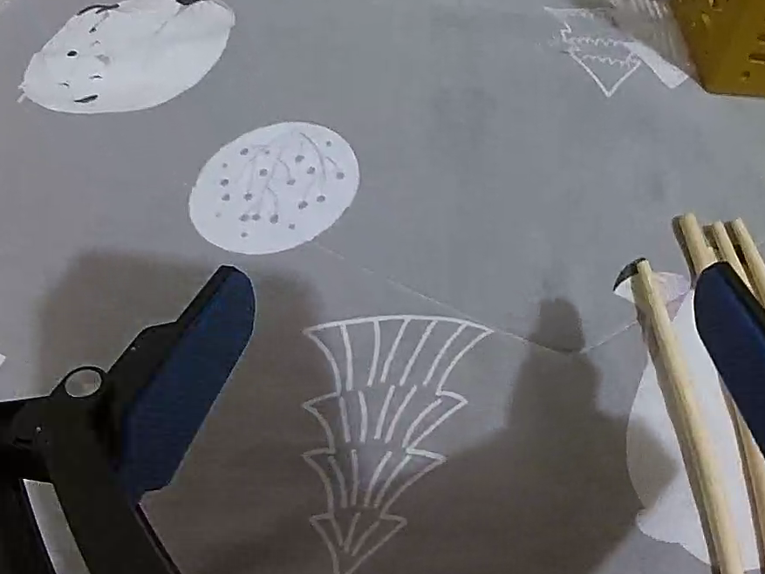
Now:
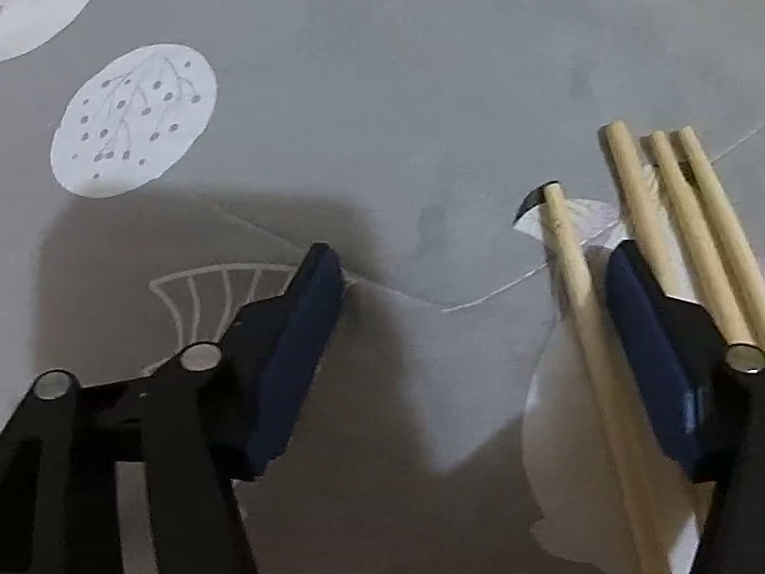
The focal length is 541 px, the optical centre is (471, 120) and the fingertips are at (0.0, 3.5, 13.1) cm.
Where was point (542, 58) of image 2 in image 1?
[628, 162]
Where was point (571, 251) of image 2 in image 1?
[659, 310]
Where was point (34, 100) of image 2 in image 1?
[161, 156]
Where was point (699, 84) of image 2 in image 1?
[746, 184]
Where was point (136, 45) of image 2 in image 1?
[273, 120]
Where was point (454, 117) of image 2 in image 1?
[562, 206]
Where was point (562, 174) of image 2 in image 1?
[647, 253]
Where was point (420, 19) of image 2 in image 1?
[529, 124]
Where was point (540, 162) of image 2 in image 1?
[629, 243]
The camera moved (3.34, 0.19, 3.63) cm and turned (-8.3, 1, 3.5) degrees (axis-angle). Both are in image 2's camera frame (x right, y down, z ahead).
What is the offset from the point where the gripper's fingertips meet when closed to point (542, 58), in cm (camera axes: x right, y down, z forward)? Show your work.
Same point in image 1: (628, 162)
Lens distortion: too large to triangulate
Depth by eye ≈ 15.8 cm
Right of the camera = (x − centre x) × depth / focal length = (542 − 471) × 15.8 / 541 = 2.1 cm
Down from the camera = (y − centre y) × depth / focal length = (58 − 120) × 15.8 / 541 = -1.8 cm
Offset = (right, down, depth) − fingertips = (2.1, -1.8, 15.8) − (0.0, 3.5, 13.1) = (2.1, -5.3, 2.7) cm
Between the fingers? no
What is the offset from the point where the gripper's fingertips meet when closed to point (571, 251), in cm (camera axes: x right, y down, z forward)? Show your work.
Same point in image 1: (659, 310)
Lens distortion: too large to triangulate
Depth by eye ≈ 12.2 cm
Right of the camera ≈ 2.3 cm
Down from the camera ≈ 3.1 cm
Offset = (right, down, depth) − fingertips = (2.3, 3.1, 12.2) − (0.0, 3.5, 13.1) = (2.3, -0.4, -0.9) cm
Between the fingers? maybe
